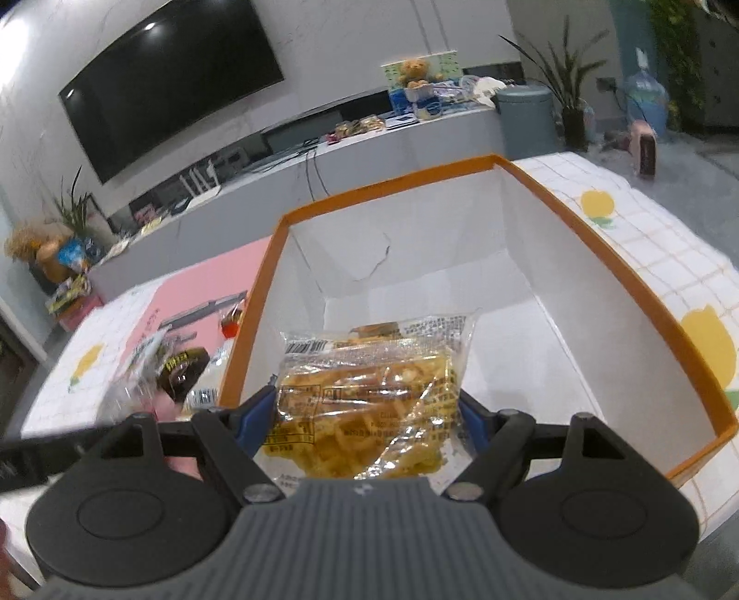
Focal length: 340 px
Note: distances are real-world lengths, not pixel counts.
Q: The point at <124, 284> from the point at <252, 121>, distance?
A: ~3.8 feet.
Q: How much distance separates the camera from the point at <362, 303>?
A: ~1.2 feet.
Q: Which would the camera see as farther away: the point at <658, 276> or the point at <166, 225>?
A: The point at <166, 225>.
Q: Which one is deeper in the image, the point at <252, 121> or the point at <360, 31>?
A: The point at <252, 121>.
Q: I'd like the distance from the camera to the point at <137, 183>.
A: ~5.1 feet.
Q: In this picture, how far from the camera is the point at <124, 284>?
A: ~5.4 feet.
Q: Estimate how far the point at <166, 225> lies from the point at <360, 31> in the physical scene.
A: ~4.3 feet.
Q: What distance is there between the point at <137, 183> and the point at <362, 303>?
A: ~6.1 feet.
